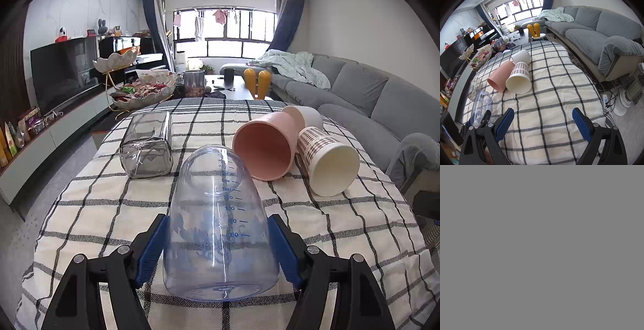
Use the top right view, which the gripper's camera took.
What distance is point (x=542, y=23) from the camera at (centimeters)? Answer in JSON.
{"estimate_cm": 169.1}
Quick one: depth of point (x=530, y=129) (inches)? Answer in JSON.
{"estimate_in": 6.7}
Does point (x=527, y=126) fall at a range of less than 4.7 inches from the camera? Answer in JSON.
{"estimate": false}
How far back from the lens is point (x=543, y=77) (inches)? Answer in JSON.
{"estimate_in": 10.0}
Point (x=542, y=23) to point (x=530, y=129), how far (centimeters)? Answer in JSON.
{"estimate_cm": 245.7}
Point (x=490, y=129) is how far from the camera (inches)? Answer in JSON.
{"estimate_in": 2.4}
